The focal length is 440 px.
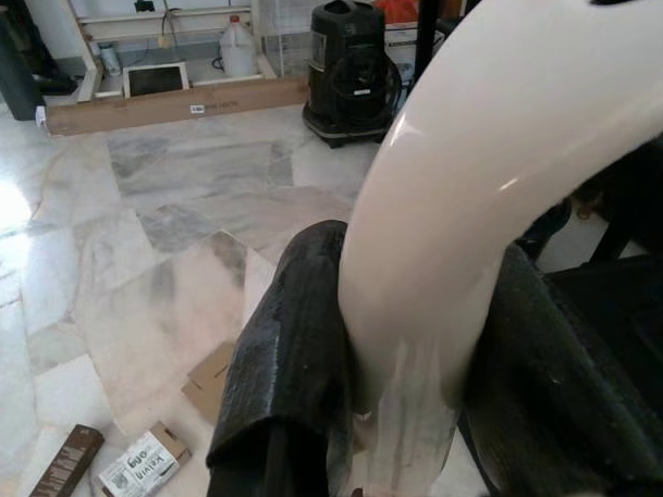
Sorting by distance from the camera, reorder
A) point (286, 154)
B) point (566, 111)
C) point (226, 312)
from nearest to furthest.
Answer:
point (566, 111), point (226, 312), point (286, 154)

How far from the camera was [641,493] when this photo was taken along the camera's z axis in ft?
0.238

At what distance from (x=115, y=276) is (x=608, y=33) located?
1.155 meters

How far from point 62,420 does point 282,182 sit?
2.685ft

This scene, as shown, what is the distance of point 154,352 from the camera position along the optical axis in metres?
0.911

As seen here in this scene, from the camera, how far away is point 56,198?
4.218 feet

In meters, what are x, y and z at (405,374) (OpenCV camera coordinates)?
(0.011, 0.019, 0.065)

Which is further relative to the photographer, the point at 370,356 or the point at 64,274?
the point at 64,274

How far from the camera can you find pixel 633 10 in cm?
5.6

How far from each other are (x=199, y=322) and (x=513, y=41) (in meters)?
0.974

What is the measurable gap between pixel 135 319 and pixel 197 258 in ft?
0.696

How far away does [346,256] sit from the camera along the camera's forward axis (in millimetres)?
62

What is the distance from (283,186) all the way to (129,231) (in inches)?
17.66

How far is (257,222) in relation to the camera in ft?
3.960

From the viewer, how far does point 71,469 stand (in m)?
0.711

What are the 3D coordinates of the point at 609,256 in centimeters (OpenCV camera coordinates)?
(59.8, 1.6, 93.2)

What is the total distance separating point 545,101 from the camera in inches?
2.40

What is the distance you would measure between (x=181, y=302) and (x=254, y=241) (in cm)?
24.7

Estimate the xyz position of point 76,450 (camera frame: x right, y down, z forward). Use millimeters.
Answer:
(-422, 335, 730)

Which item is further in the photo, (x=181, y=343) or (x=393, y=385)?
(x=181, y=343)

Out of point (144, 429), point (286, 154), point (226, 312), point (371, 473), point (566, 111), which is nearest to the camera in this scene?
point (566, 111)

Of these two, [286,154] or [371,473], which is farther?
[286,154]

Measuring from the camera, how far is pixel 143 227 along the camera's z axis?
1190 mm
